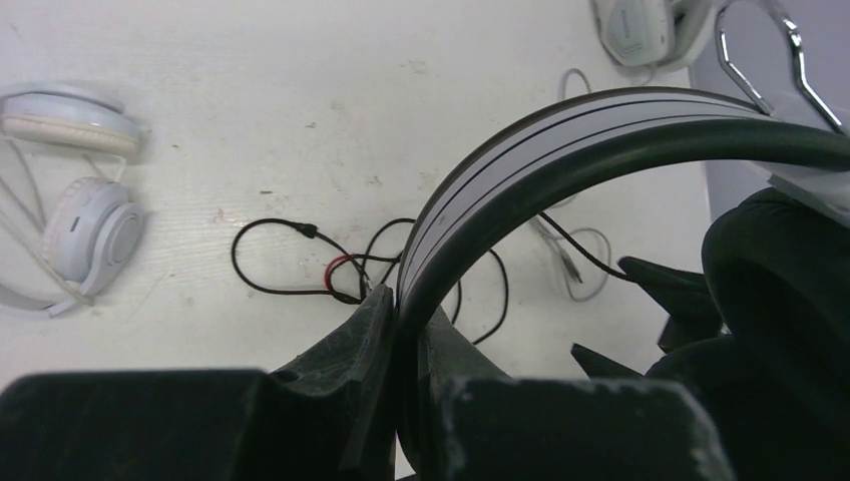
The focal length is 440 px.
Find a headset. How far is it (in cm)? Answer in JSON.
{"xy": [654, 30], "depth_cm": 59.6}
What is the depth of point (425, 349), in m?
0.090
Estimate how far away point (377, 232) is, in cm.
51.3
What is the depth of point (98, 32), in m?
0.418
